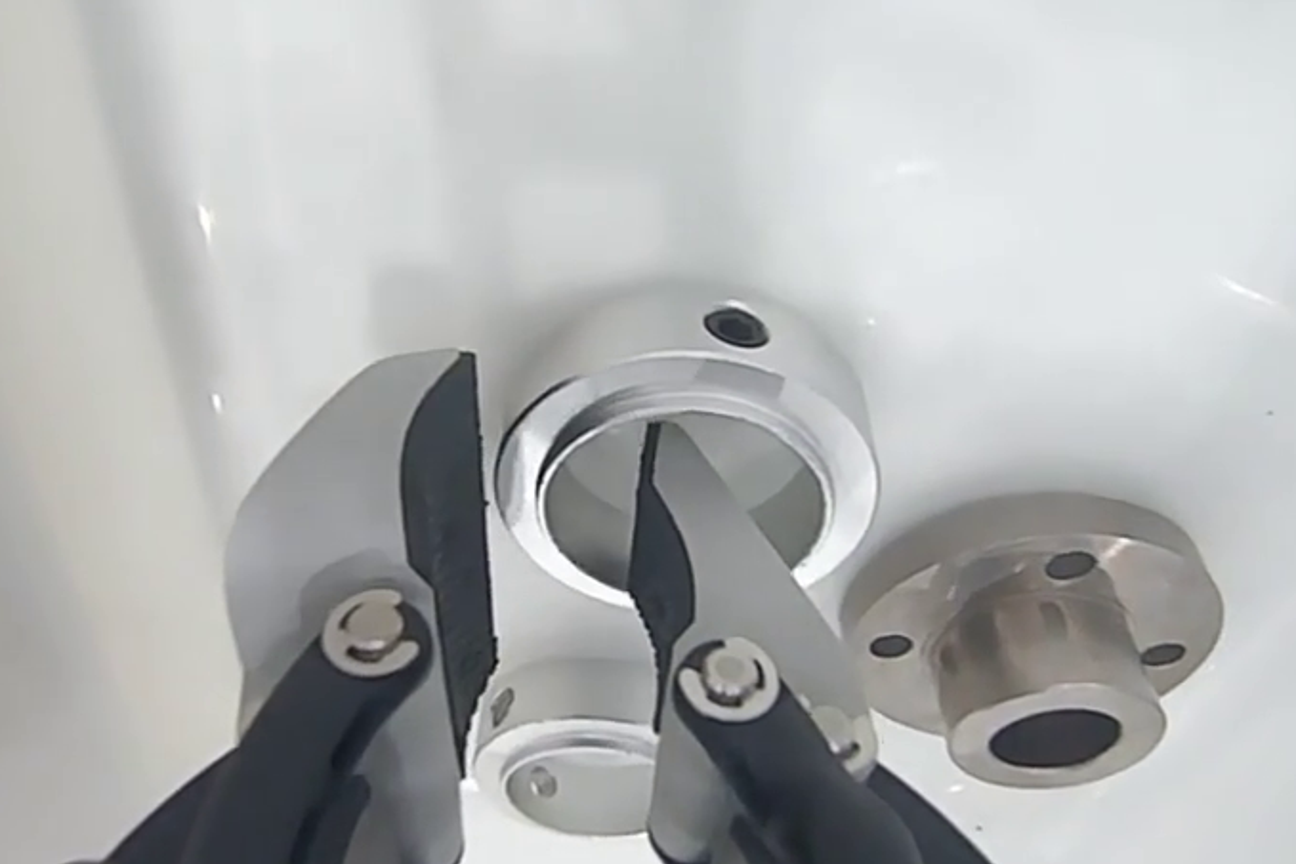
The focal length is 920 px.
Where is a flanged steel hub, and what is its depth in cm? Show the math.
Location: (1035, 653)
Endpoints: (904, 534), (1166, 715)
Span in pixels = sqrt((1166 - 904)^2 + (715 - 534)^2) = 318 px
Real span ≈ 4.4 cm
Depth = focal length * real span / span in pixels = 920 * 4.4 / 318 = 12.7 cm
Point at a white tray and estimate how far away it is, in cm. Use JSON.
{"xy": [1075, 0], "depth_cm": 8.7}
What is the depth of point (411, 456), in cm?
9.9
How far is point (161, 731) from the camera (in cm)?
19.7
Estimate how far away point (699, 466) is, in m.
0.11
